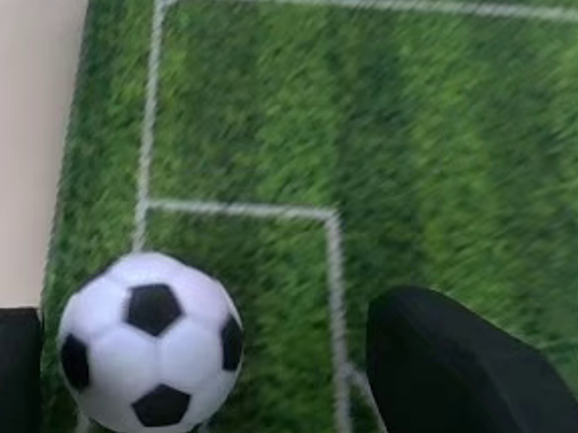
Check the photo: how much farther is the spot at pixel x=323, y=1 than the spot at pixel x=5, y=347?
a. 0.040 meters
b. 0.075 meters
c. 0.139 meters
d. 0.261 meters
b. 0.075 meters
Relative to the camera, is the soccer ball at pixel x=152, y=343 farther off than the spot at pixel x=7, y=117?
a. No
b. Yes
a. No
Depth reading at the spot at pixel x=434, y=365?
a. 0.009 meters
b. 0.019 meters
c. 0.041 meters
d. 0.090 meters
d. 0.090 meters
